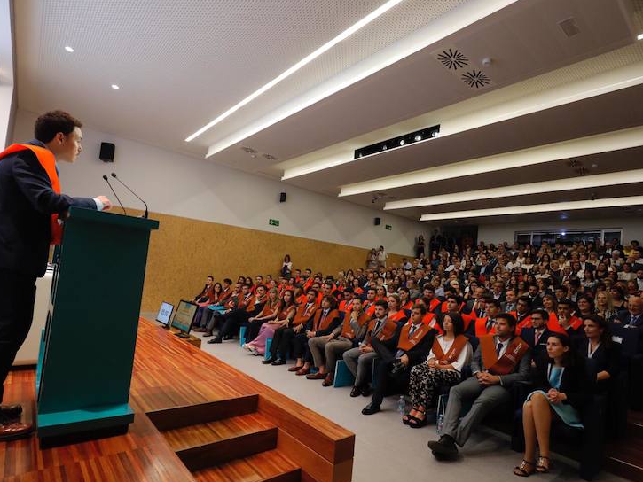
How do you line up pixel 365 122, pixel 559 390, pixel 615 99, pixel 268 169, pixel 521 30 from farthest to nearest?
1. pixel 268 169
2. pixel 365 122
3. pixel 615 99
4. pixel 521 30
5. pixel 559 390

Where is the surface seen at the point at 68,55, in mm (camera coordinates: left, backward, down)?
(2907, -4214, -2132)

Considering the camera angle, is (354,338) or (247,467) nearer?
(247,467)

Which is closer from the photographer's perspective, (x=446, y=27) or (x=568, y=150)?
(x=446, y=27)

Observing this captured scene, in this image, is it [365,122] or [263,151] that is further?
[263,151]

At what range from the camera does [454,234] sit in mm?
12791

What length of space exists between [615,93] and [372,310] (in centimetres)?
342

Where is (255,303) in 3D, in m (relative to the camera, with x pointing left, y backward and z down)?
(1.03, -5.69, 0.98)

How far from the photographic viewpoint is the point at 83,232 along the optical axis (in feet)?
4.14

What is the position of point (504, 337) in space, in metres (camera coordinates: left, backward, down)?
(-1.40, -2.80, 0.74)

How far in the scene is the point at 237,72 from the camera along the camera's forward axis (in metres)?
4.28

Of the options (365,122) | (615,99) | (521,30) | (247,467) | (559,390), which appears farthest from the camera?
(365,122)

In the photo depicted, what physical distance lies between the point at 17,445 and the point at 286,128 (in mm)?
4844

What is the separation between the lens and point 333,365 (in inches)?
151

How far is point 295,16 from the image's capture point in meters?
3.30

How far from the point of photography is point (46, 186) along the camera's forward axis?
1.22 meters

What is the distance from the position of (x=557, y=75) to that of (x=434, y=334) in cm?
321

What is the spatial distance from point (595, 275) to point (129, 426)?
705cm

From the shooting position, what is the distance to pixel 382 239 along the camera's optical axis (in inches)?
446

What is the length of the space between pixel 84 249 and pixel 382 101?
3.91 metres

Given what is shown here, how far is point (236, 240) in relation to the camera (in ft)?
26.9

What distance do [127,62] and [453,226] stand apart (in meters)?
11.0

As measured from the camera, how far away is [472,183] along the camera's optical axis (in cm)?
746
